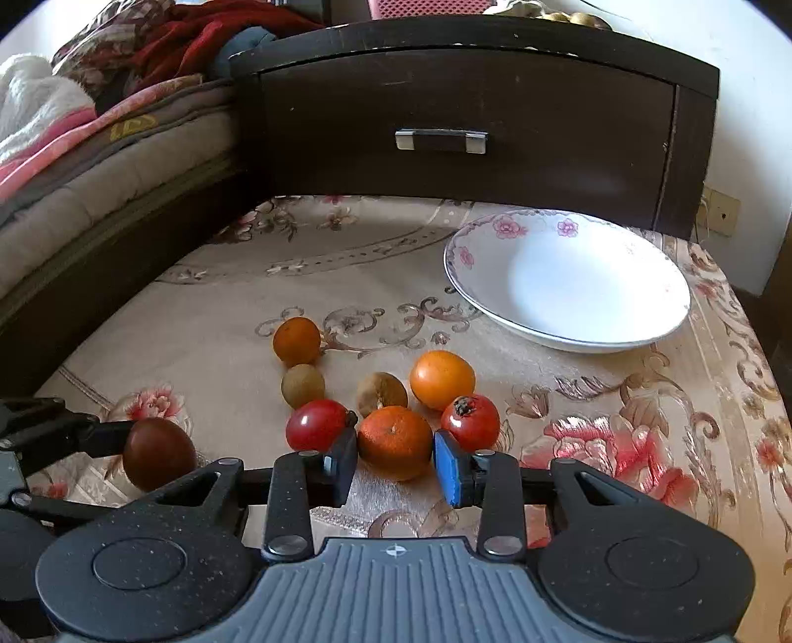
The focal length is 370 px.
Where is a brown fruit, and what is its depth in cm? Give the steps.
Pixel: (381, 392)
Edge pixels: (357, 397), (404, 387)
Size in pixels = √((404 − 357)² + (397 − 387)²) = 48 px
True size ≈ 2.5 cm
Distance = focal length × true size ÷ size in pixels = 370 × 2.5 ÷ 48 = 19.3 cm
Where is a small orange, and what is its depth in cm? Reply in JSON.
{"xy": [296, 341], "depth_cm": 21.9}
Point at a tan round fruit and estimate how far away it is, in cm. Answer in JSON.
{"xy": [303, 385], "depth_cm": 19.5}
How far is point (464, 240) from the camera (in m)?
0.27
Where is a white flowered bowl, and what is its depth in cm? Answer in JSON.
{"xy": [569, 282], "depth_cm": 26.3}
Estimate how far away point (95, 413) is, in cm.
20.0
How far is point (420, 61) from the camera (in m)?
0.28
